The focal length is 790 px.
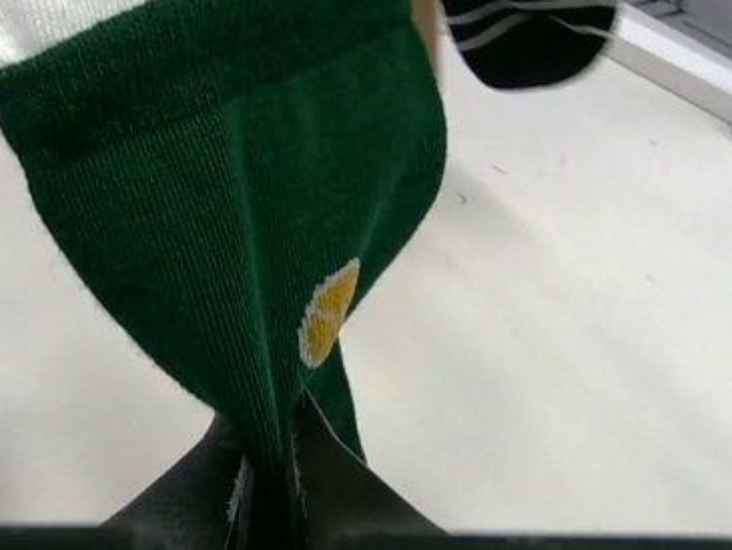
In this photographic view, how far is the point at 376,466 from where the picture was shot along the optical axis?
13.34 inches

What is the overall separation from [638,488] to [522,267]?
142mm

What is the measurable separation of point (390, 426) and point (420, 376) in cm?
3.4

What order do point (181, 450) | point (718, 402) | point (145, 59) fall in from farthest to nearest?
point (718, 402), point (181, 450), point (145, 59)

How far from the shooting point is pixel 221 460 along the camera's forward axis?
3.93 inches

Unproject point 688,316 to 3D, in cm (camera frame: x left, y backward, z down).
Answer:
(-16.5, -42.1, 2.2)

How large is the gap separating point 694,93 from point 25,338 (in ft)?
1.557

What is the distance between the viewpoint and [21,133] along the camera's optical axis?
8.8 centimetres

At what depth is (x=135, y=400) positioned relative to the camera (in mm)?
358

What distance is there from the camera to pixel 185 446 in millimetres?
341

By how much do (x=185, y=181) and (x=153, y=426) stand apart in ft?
0.903

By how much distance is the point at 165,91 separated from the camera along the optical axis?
0.092 meters

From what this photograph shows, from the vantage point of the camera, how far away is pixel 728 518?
0.331m

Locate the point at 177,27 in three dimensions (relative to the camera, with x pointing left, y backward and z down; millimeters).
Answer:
(22, -90, -29)

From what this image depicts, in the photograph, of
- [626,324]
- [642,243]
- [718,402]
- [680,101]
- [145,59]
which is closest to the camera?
[145,59]

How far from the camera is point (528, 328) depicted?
0.408m

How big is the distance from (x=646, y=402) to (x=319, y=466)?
310 mm

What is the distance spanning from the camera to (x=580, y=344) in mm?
402

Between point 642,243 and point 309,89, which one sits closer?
point 309,89

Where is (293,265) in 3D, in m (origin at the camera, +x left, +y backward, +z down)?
(0.010, -0.107, -0.001)

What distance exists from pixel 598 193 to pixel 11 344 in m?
0.352

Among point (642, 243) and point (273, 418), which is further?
point (642, 243)

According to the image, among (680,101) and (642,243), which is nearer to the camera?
(642,243)
